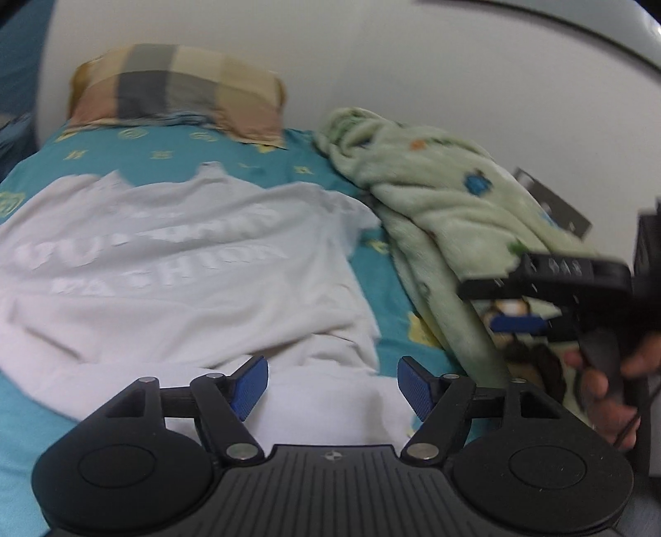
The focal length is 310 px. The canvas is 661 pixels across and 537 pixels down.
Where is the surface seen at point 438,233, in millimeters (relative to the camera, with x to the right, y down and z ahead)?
(152, -79, 423)

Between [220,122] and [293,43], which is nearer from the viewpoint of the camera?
[220,122]

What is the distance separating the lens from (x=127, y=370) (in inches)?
7.49

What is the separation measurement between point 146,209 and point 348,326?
0.299 m

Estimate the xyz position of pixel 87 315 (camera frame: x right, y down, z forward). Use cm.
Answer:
(-22.2, 2.5, 21.1)

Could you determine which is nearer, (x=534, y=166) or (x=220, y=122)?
(x=534, y=166)

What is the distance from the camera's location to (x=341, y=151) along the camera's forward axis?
81.3cm

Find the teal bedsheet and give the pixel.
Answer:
(264, 165)

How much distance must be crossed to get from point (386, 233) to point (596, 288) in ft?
1.488

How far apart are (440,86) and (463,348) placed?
0.897 m

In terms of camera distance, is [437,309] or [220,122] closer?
[437,309]

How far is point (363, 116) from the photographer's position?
861mm

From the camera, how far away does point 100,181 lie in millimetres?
359

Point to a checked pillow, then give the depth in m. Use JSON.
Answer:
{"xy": [181, 86], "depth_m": 0.713}

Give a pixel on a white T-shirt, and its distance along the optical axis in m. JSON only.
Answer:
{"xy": [165, 264], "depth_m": 0.298}

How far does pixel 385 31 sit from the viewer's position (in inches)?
36.83

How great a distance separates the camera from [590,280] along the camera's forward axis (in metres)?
0.157

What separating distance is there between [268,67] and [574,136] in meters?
1.150

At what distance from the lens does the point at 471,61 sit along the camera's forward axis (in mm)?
703

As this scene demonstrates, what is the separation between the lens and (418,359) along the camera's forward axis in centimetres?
35.8
